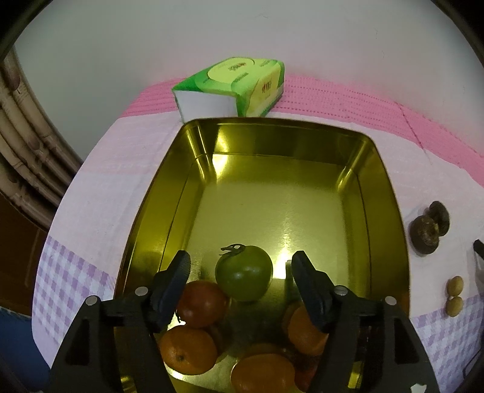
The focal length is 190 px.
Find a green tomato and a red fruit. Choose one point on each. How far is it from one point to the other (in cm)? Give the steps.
Green tomato: at (243, 277), depth: about 10.3 cm
Red fruit: at (202, 304), depth: about 10.0 cm
Gap across the image: about 3.1 cm
Depth gap = 10.3 - 10.0 = 0.3 cm
Total distance = sqrt(gap across the image^2 + depth gap^2) = sqrt(3.1^2 + 0.3^2) = 3.1 cm
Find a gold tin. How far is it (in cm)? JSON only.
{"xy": [390, 212], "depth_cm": 10.3}
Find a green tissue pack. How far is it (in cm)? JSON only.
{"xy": [233, 88], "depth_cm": 15.9}
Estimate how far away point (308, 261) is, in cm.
9.8
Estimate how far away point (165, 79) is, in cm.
34.3
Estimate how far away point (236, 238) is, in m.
0.15
